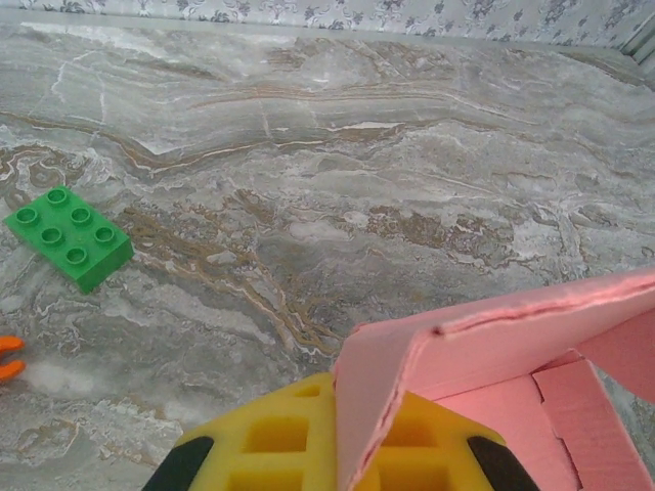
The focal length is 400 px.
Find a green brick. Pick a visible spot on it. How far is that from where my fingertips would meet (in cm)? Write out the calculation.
Where the fingertips would meet: pixel (338, 397), depth ≈ 9.3 cm
Green brick: pixel (70, 236), depth ≈ 19.6 cm
Ahead = object depth - fingertip depth = 19.6 - 9.3 = 10.3 cm
Right of the fingertips ≈ -13.0 cm
Down from the fingertips ≈ -4.0 cm
Total distance = √(ahead² + right² + down²) = √(10.3² + (-13.0)² + (-4.0)²) = 17.1 cm
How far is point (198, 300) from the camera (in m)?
0.22
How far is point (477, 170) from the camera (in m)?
0.34
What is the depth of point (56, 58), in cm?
26.9
